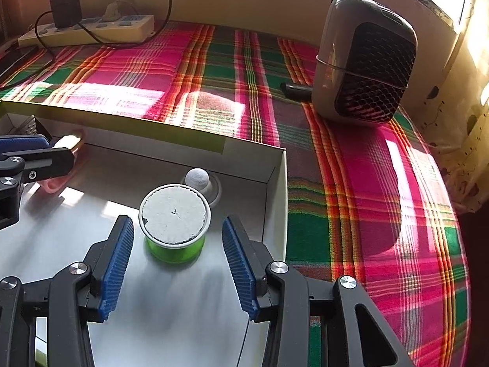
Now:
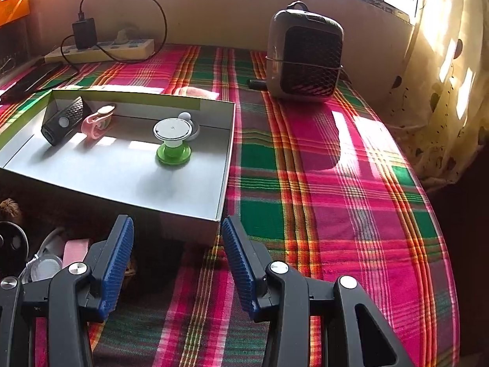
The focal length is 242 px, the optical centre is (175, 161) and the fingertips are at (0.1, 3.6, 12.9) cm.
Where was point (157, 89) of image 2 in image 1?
[153, 93]
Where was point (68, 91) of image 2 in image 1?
[21, 104]
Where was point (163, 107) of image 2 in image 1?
[160, 143]
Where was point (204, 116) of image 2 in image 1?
[228, 162]
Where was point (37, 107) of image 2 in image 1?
out of view
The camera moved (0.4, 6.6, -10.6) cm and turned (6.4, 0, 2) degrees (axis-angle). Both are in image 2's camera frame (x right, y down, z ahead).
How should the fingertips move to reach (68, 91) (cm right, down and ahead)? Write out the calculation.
Match in image 1: (21, 104)
Lens distortion: too large to triangulate
Estimated depth ≈ 28.4 cm
Right of the camera ≈ -13.9 cm
Down from the camera ≈ -9.1 cm
Offset = (right, down, depth) − fingertips = (-13.9, -9.1, 28.4) − (0.1, 3.6, 12.9) = (-14.0, -12.7, 15.5) cm
Between the fingers? no
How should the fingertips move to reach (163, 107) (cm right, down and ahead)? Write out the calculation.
Match in image 1: (160, 143)
Lens distortion: small
Without the rotation = (160, 143) rotated by (-6.4, 0, -2) degrees = (160, 171)
Shift in y = 171 − 107 = 64 px
Pixels from centre = 171 − 161 = 10 px
Depth = (focal length × move down − pixels from centre × move ahead) / shift = (242 × 6.6 − 10 × (-10.6)) / 64 = (1597.2 − (-106)) / 64 = 1703.2 / 64 = 26.6 cm
Right of the camera = (x − centre x) × depth / focal length = (163 − 175) × 26.6 / 242 = -1.3 cm
Down from the camera = (y − centre y) × depth / focal length = (107 − 161) × 26.6 / 242 = -5.9 cm
Offset = (right, down, depth) − fingertips = (-1.3, -5.9, 26.6) − (0.1, 3.6, 12.9) = (-1.4, -9.5, 13.7) cm
Between the fingers? no
